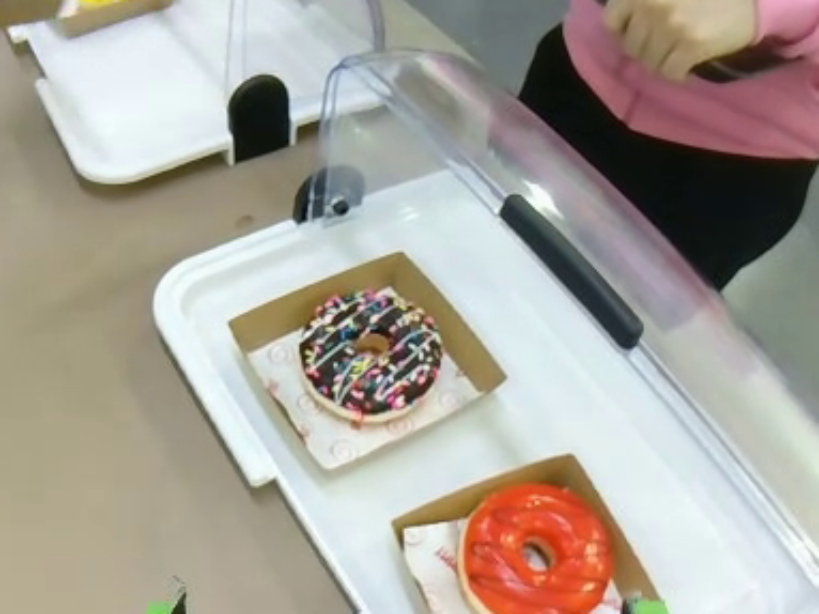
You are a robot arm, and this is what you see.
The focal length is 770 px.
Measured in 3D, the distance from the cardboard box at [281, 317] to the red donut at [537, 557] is 23.2 centimeters.
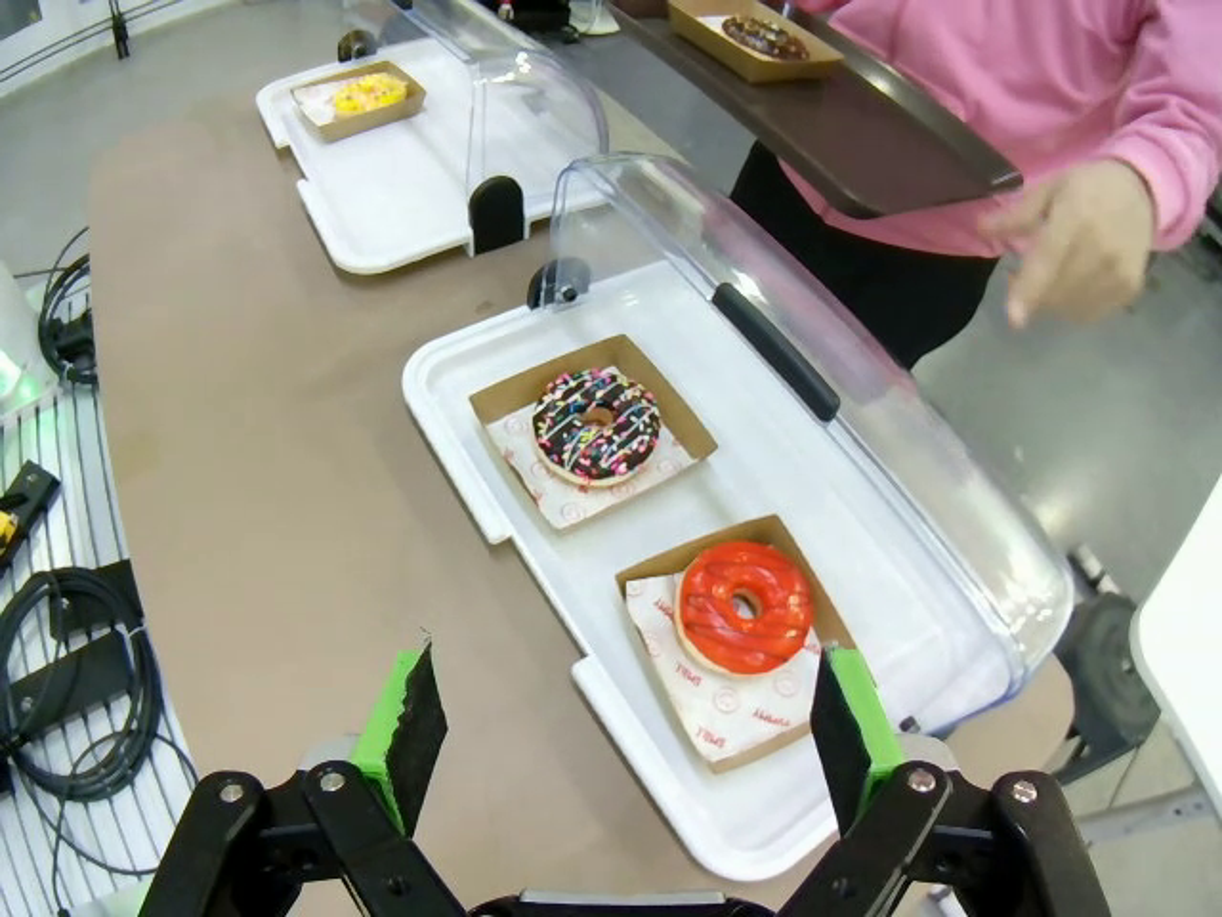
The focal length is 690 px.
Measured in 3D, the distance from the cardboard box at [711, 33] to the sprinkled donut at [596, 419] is 39.7 centimeters.
